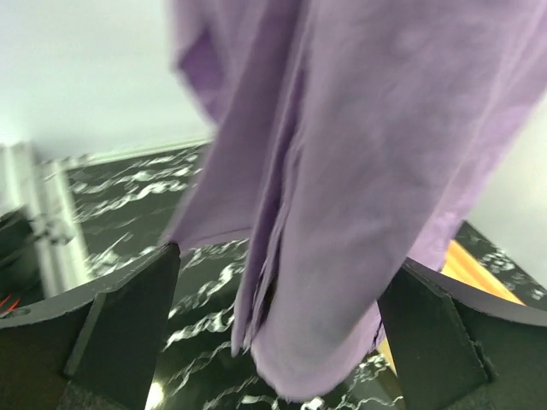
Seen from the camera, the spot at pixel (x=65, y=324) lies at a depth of 72 millimeters.
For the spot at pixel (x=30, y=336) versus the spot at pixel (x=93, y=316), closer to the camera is the spot at pixel (x=30, y=336).
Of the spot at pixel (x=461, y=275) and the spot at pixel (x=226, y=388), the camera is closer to the spot at pixel (x=226, y=388).
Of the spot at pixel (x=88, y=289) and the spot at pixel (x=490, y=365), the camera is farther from the spot at pixel (x=88, y=289).
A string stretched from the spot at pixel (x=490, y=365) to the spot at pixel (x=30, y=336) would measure 89 millimeters.
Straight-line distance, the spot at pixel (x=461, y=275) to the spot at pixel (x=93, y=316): 635 millimeters.
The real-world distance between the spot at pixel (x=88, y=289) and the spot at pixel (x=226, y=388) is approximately 362 millimeters.
